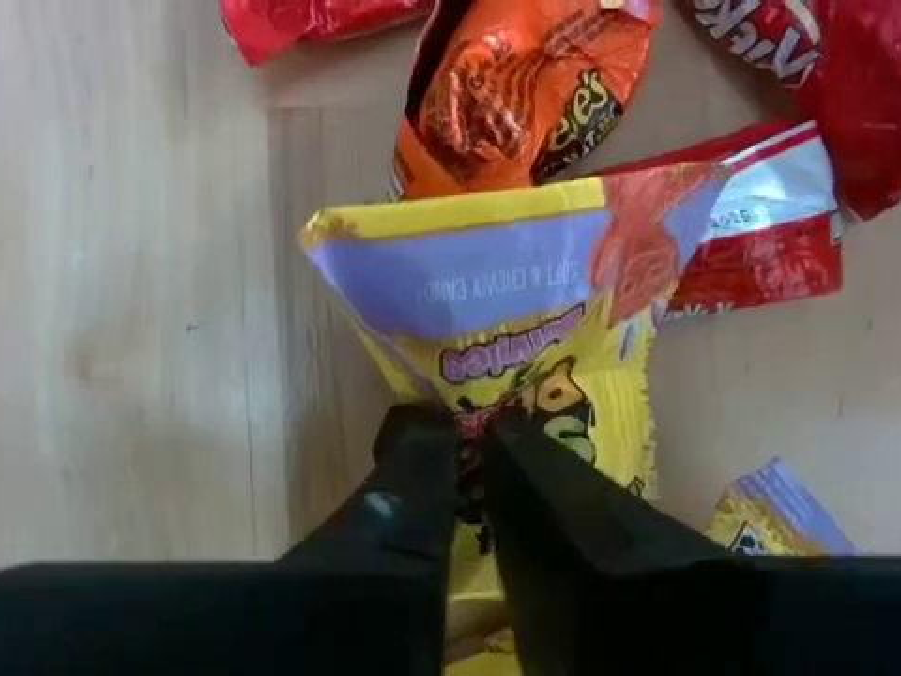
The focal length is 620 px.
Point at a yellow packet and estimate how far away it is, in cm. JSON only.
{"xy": [505, 288], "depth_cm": 8.4}
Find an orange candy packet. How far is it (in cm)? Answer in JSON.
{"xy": [530, 64], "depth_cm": 9.7}
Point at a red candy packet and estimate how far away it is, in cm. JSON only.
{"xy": [843, 53], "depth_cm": 10.0}
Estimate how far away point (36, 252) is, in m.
0.11
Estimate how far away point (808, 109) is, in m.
0.11
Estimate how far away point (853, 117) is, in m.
0.10
